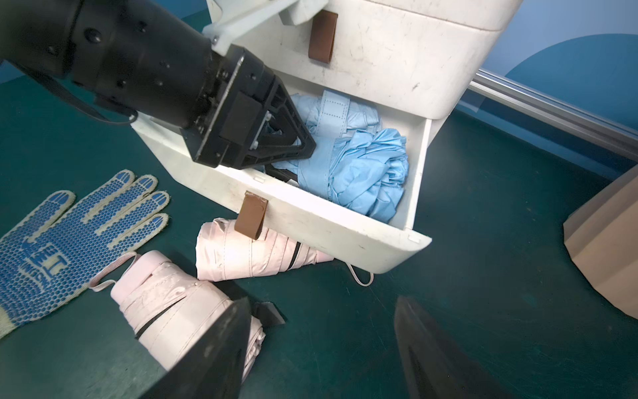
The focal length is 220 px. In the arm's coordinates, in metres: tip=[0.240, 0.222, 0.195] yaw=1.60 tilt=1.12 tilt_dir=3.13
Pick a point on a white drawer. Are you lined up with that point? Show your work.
White drawer: at (311, 221)
Going straight down, the gripper lands at: (303, 352)
Error right in the image ≈ -0.002 m
Error up in the image ≈ 0.077 m
Image right, in the arm's axes = (cos(yaw), sin(yaw)) = (cos(1.60), sin(1.60)) = (-0.029, 1.000)
Image up, in the arm's axes = (-sin(yaw), cos(yaw)) = (-1.000, -0.029)
Move = error right · image right + error up · image up = -0.002 · (-0.029, 1.000) + 0.077 · (-1.000, -0.029) = (-0.077, -0.004) m
Goal = tip + move = (0.240, 0.222) + (-0.077, -0.004) = (0.163, 0.218) m
Distance to move = √((-0.077)² + (-0.004)²) = 0.077 m
Lined up (within 0.02 m)? 0.077 ≥ 0.02, so no
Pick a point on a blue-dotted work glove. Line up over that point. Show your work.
Blue-dotted work glove: at (68, 234)
Going straight down, the gripper lands at: (303, 352)
Error right in the image ≈ -0.301 m
Error up in the image ≈ 0.111 m
Image right, in the arm's axes = (cos(yaw), sin(yaw)) = (cos(1.60), sin(1.60)) = (-0.029, 1.000)
Image up, in the arm's axes = (-sin(yaw), cos(yaw)) = (-1.000, -0.029)
Move = error right · image right + error up · image up = -0.301 · (-0.029, 1.000) + 0.111 · (-1.000, -0.029) = (-0.102, -0.304) m
Goal = tip + move = (0.240, 0.222) + (-0.102, -0.304) = (0.138, -0.082) m
Distance to move = √((-0.102)² + (-0.304)²) = 0.321 m
Lined up before the move (within 0.02 m)? 0.321 ≥ 0.02, so no
